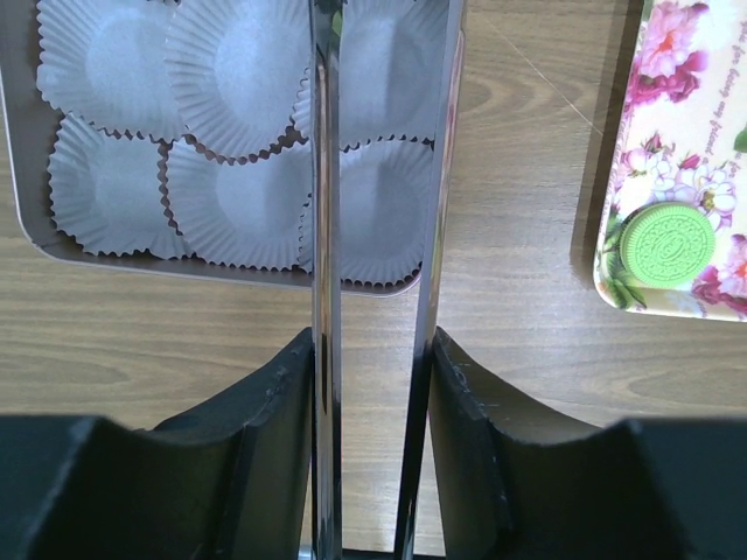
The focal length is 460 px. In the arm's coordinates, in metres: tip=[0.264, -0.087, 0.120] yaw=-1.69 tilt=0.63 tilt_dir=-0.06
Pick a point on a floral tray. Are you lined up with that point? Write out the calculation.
Floral tray: pixel (681, 151)
Spot straight below the gripper: (380, 288)
Gap right in the picture ≈ 0.150 m
Gap up in the picture ≈ 0.060 m
Picture right, in the arm's axes = (cos(yaw), sin(yaw)) = (cos(-1.69), sin(-1.69)) = (-0.119, -0.993)
Picture up, in the arm's axes = (-sin(yaw), cos(yaw)) = (0.993, -0.119)
Move = gap right × picture right + gap up × picture up = 0.150 × (-0.119, -0.993) + 0.060 × (0.993, -0.119) = (0.042, -0.156) m
Target = tip + move = (0.264, -0.087) + (0.042, -0.156) = (0.306, -0.243) m
Length of the move = √(0.042² + (-0.156)²) = 0.162 m
Lined up (within 0.02 m)? 0.162 ≥ 0.02, so no
